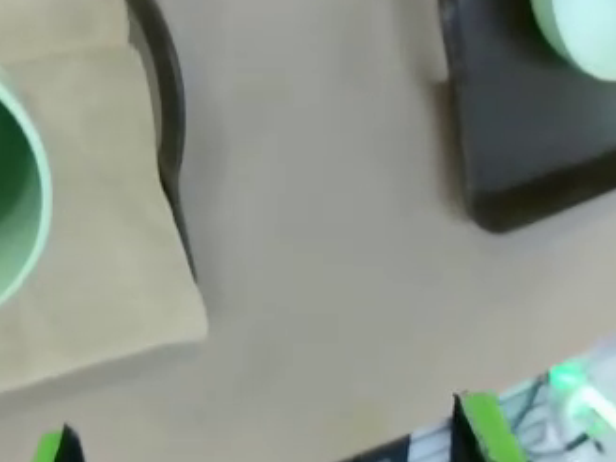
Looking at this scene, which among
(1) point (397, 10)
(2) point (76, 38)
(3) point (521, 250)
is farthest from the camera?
(3) point (521, 250)

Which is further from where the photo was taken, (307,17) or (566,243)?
(566,243)

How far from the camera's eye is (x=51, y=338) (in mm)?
363

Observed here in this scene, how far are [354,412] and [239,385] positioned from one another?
11.2 cm

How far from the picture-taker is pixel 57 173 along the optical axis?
338 millimetres

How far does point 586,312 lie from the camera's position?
2.092 feet

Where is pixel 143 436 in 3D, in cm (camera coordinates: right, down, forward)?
(-10.8, 14.1, 44.0)

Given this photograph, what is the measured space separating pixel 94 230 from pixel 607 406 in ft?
2.05

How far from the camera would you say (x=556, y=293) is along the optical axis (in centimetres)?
60.8

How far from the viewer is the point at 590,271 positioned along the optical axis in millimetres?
624

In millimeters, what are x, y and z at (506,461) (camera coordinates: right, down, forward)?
(34, 39, 109)

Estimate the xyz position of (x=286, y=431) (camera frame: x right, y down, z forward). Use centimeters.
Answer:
(-1.4, 15.1, 50.0)

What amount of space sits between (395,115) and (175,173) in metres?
0.16

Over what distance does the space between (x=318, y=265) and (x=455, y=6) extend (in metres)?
0.20

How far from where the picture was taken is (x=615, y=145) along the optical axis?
1.749 ft

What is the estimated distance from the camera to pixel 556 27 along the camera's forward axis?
0.42 m

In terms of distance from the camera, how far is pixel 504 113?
18.67 inches

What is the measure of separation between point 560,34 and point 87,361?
0.36 meters

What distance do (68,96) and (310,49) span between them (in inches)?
5.96

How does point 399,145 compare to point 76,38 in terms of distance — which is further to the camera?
point 399,145

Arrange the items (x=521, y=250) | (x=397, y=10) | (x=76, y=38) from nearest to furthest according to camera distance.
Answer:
(x=76, y=38) < (x=397, y=10) < (x=521, y=250)

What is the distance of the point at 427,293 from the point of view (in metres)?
0.52
